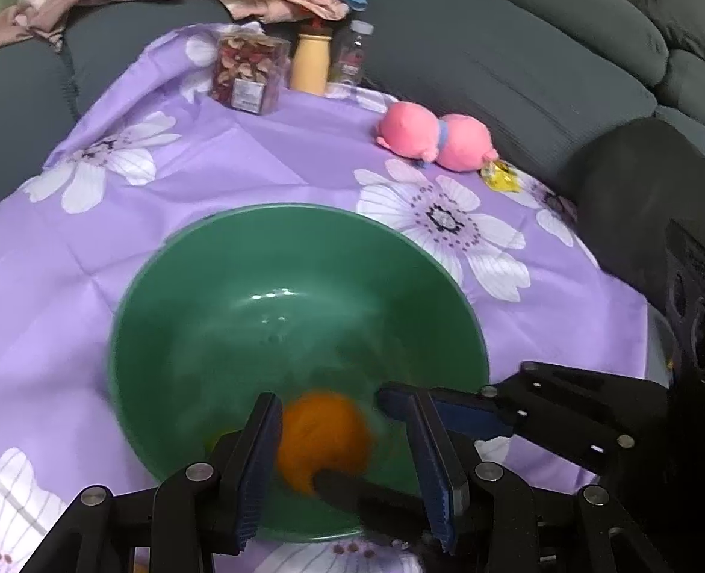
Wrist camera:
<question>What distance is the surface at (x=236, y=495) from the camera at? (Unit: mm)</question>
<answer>67</answer>
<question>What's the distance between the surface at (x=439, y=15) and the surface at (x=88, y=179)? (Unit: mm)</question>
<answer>649</answer>
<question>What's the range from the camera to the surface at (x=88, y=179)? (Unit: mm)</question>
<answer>318</answer>
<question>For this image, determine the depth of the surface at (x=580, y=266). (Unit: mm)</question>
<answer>470</answer>
